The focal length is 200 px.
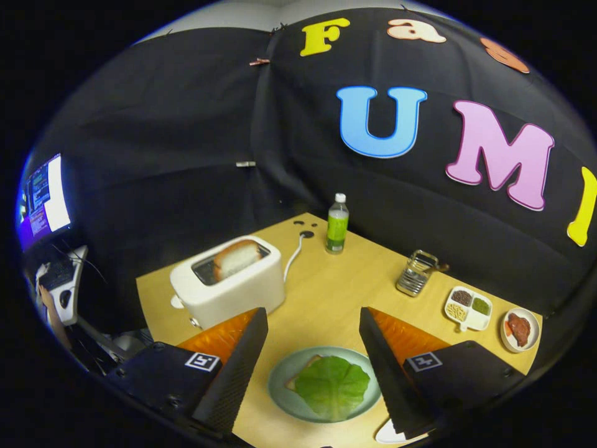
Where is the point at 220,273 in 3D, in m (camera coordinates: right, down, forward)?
(-0.131, 0.092, 0.313)

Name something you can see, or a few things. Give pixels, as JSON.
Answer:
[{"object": "bread", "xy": [291, 384]}]

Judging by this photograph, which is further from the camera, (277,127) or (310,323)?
(277,127)

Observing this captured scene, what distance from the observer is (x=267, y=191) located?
3.459ft

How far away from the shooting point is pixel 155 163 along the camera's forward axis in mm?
689

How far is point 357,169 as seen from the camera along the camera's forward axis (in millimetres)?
689

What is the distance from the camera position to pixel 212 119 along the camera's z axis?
31.10 inches

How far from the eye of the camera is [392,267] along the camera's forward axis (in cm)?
55.2

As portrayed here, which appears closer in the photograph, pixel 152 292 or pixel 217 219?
pixel 152 292

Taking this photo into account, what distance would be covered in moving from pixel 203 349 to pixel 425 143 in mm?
688

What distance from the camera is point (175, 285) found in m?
0.278

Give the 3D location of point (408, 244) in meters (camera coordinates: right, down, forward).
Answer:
(0.384, 0.081, 0.635)

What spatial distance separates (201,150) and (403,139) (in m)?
0.834

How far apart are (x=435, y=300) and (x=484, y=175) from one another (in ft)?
1.406

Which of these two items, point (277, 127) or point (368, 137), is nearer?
point (368, 137)

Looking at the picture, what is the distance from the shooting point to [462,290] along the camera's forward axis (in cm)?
39.9

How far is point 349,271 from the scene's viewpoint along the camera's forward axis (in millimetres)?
545

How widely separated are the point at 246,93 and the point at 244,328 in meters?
1.154
